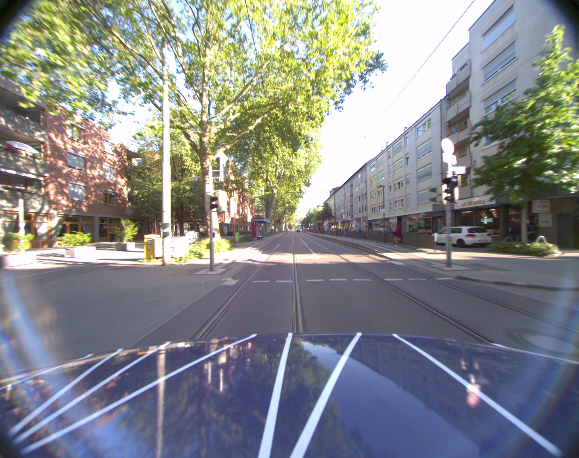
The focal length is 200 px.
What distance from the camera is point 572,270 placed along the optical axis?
23.3 ft

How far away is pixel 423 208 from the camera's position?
2531cm

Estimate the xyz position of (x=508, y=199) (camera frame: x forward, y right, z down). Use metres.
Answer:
(12.10, 12.97, -1.87)

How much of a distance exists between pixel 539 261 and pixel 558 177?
13.1 ft

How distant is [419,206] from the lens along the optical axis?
85.4 feet

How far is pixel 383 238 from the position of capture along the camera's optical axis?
53.9 feet

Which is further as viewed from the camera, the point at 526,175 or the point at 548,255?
the point at 526,175

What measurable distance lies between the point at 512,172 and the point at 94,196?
115 feet

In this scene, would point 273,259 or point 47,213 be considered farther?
point 47,213

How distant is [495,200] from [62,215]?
3486 cm

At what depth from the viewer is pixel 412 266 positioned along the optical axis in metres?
8.41

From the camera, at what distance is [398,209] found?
102 feet

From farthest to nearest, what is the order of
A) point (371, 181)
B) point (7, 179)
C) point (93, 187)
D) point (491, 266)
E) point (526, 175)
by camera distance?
point (371, 181)
point (93, 187)
point (7, 179)
point (526, 175)
point (491, 266)

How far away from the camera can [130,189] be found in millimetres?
27492

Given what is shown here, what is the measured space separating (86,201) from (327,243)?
85.2ft

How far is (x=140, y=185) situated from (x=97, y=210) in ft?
16.9

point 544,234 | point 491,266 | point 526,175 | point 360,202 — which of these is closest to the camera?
point 491,266

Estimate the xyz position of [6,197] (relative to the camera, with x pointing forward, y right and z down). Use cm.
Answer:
(1547, -2165, -255)

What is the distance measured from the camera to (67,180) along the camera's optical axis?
19.7 metres

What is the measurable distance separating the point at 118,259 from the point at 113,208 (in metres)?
17.8

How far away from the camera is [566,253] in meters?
10.8

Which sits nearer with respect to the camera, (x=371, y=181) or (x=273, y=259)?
(x=273, y=259)

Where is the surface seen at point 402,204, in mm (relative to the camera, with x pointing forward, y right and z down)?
(30286, 16620, -4001)
